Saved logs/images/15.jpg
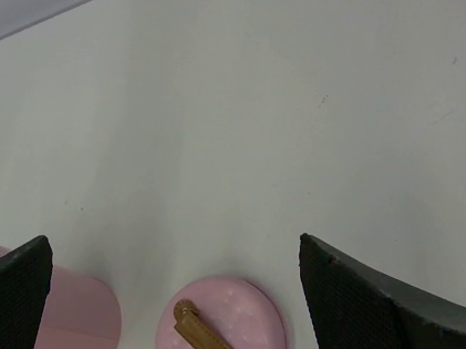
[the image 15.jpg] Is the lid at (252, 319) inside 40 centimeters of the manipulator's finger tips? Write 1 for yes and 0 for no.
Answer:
1
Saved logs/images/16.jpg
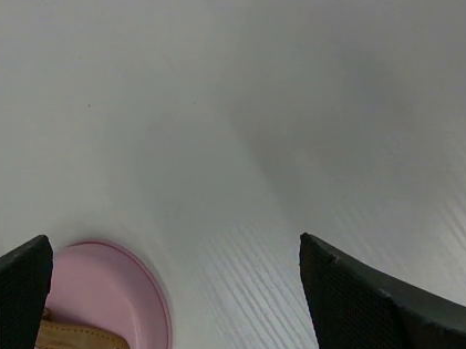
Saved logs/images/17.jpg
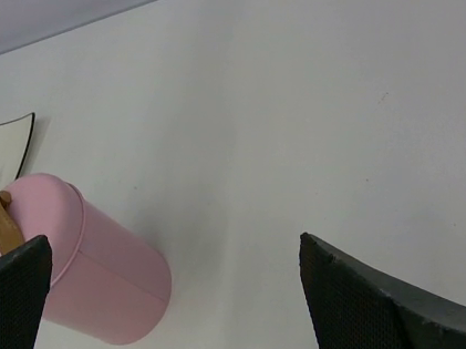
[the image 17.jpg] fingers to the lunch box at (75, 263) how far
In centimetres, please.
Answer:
18.3 centimeters
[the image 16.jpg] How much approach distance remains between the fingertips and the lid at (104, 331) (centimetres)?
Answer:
1.8 centimeters
